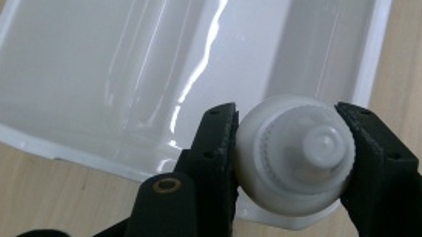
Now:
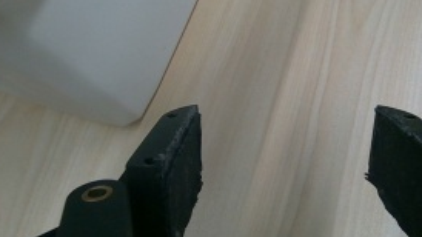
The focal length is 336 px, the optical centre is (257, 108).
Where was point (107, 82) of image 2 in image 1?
hidden
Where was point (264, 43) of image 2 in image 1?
[378, 116]
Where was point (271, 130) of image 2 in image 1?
hidden
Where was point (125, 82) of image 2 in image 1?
hidden
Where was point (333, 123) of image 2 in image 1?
out of view
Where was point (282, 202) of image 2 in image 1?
hidden
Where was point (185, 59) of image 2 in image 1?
hidden
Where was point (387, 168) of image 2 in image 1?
on the gripper
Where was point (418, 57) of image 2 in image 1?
out of view
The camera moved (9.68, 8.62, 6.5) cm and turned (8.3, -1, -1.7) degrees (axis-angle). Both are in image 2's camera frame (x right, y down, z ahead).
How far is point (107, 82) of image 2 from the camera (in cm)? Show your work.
In image 1: hidden, so can't triangulate
Depth ≈ 14.3 cm
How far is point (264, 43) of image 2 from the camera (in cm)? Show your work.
In image 1: (378, 116)
Lens distortion: small
Without the rotation = (378, 116) rotated by (-8.3, 1, 1.7) degrees = (386, 169)
Parallax in y = 169 - 43 = 126 px
Pixels from centre = 169 - 108 = 61 px
Depth = (focal length · move down - pixels from centre · move ahead) / parallax = (336 · 8.62 - 61 · 6.5) / 126 = (2896.32 - 396.5) / 126 = 2499.82 / 126 = 19.8 cm
